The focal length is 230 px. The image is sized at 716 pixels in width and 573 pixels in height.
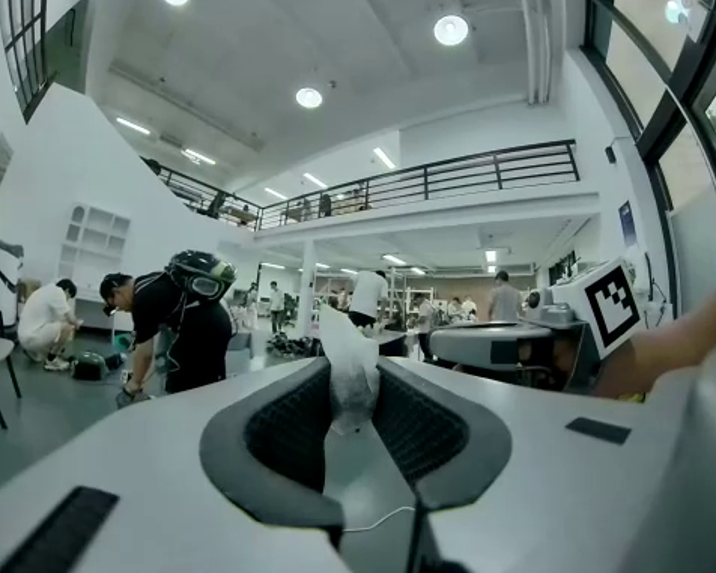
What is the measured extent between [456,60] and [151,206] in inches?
324.96

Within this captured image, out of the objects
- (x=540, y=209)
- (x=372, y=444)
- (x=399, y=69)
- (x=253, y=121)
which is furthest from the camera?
(x=253, y=121)

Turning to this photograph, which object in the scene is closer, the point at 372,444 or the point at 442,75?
the point at 372,444

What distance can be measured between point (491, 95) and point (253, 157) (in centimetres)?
936.6

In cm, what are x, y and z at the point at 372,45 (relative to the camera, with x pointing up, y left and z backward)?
(595.0, -43.0, -376.6)

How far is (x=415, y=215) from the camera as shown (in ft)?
15.698

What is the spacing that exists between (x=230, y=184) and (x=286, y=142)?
4.478m

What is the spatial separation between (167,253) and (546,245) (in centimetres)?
1033.0

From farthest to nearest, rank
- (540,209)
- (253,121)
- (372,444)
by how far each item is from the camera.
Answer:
1. (253,121)
2. (540,209)
3. (372,444)

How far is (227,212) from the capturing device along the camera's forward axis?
23.782 ft

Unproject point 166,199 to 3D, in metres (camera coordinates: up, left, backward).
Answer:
(1.807, 4.336, -3.899)

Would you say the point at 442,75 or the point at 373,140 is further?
the point at 373,140

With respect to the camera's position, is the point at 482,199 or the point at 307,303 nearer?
the point at 482,199

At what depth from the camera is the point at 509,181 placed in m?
4.059

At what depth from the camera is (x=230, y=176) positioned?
9.701 metres

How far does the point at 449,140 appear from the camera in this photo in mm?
4912

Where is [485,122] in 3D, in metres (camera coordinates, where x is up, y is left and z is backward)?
(4.028, -3.319, -4.415)

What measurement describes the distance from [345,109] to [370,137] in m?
1.350

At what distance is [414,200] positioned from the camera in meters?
5.162

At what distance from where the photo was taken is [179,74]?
12.406 feet

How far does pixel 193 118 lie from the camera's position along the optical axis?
224.41 inches

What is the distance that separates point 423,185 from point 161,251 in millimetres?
6220

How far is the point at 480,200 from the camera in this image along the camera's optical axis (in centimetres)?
396.4
